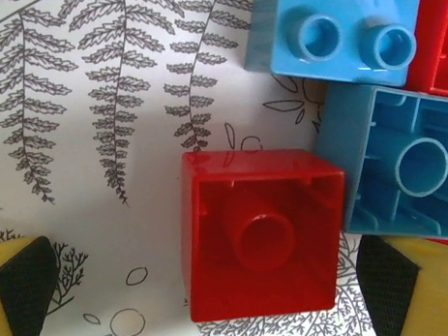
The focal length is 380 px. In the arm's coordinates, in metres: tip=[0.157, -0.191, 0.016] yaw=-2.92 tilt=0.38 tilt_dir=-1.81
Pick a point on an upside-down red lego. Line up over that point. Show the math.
Upside-down red lego: at (261, 233)
Spot straight below the gripper: (204, 250)
Gap right in the picture ≈ 0.013 m
Gap up in the picture ≈ 0.006 m
Picture right, in the arm's axes = (cos(yaw), sin(yaw)) = (cos(-2.92), sin(-2.92)) = (-0.976, -0.220)
Picture up, in the arm's axes = (-sin(yaw), cos(yaw)) = (0.220, -0.976)
Move = gap right × picture right + gap up × picture up = 0.013 × (-0.976, -0.220) + 0.006 × (0.220, -0.976) = (-0.011, -0.009) m
Target = tip + move = (0.157, -0.191) + (-0.011, -0.009) = (0.146, -0.200) m
Distance to move = √((-0.011)² + (-0.009)²) = 0.014 m
Lined up before moving (within 0.02 m)? 0.014 < 0.02, so yes
